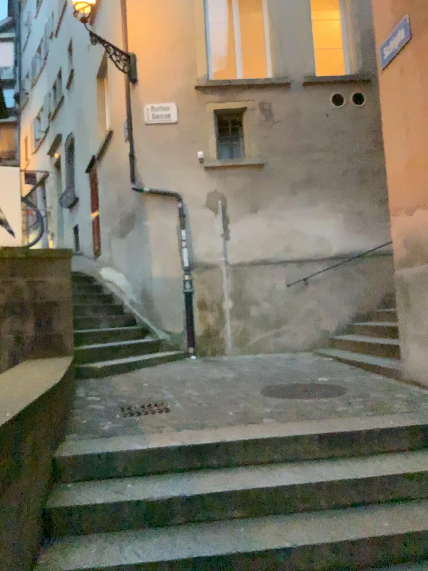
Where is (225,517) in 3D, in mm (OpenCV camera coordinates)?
(60, 1179, 2367)

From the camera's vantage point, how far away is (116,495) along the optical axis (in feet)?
7.87

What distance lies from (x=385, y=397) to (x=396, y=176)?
188cm

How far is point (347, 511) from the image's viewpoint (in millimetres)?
2381

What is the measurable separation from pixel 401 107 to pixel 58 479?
3755mm

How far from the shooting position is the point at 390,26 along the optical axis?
13.5 feet

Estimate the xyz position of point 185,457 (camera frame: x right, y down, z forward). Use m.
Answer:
(-0.16, 1.02, 2.73)

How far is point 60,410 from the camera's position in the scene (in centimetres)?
275

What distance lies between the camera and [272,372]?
4953 millimetres

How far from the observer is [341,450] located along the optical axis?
2.76 m

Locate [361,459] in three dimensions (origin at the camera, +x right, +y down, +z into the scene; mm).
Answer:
(828, 1006, 2670)

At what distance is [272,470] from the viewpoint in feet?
8.45

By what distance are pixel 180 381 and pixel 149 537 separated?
2548mm

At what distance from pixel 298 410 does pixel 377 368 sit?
1.76 metres

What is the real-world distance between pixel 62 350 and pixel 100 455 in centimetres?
232

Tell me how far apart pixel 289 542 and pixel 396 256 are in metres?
2.86

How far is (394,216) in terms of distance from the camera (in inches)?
167

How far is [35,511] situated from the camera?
6.98 ft
